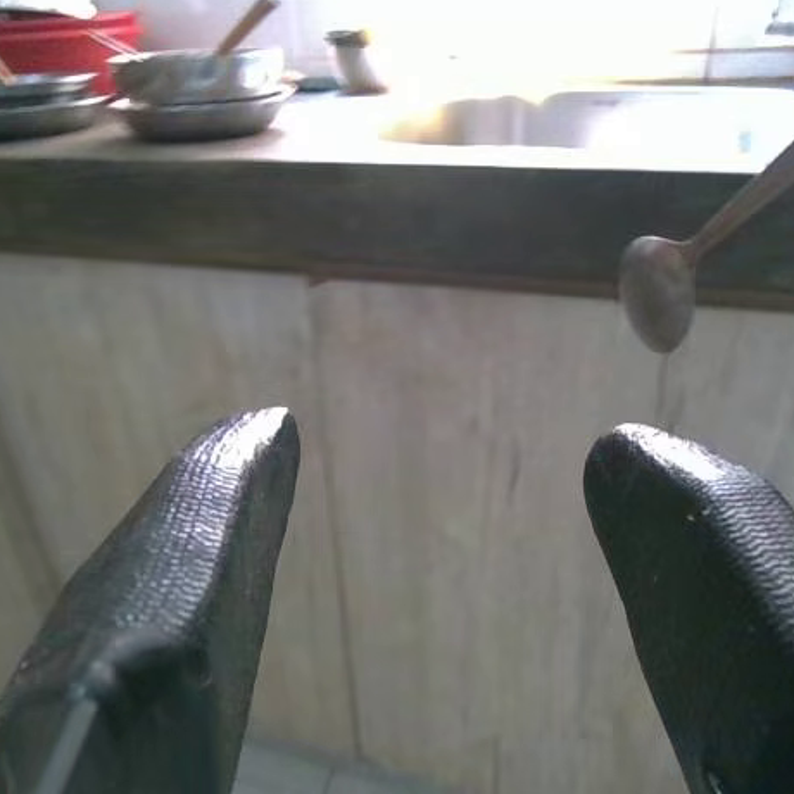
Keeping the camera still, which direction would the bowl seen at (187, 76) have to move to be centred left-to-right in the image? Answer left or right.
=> right
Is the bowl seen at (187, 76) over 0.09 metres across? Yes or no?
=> no
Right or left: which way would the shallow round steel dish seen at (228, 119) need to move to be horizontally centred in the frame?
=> right
